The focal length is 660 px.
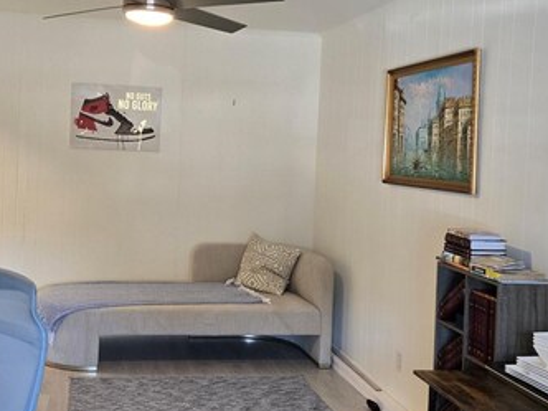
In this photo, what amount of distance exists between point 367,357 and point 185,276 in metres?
1.70

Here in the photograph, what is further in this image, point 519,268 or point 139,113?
point 139,113

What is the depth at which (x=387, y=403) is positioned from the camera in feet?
14.0

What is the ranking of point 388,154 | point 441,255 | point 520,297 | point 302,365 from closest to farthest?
point 520,297
point 441,255
point 388,154
point 302,365

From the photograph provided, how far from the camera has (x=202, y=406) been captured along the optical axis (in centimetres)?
412

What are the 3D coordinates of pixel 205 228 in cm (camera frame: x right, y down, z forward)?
(-59, 20, 562)

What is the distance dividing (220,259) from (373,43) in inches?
85.4

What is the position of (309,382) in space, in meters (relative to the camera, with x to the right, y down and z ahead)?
(0.23, 1.22, 4.74)

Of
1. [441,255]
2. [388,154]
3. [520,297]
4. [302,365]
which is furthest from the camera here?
[302,365]

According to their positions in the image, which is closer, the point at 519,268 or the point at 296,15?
the point at 519,268

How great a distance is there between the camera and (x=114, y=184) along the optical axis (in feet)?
17.6

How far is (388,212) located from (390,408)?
47.4 inches

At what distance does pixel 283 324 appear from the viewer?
4.96 metres

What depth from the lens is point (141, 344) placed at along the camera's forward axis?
17.6 feet

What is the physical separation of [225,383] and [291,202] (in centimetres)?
180

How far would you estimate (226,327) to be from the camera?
4.83 meters

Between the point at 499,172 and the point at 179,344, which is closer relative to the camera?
the point at 499,172

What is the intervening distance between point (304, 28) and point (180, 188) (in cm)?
167

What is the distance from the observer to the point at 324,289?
5.02 metres

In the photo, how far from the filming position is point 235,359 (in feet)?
17.0

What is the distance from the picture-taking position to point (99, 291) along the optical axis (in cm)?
496

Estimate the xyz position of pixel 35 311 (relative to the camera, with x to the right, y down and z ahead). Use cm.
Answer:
(-64, 28, 173)

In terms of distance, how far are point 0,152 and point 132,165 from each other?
1.06 meters
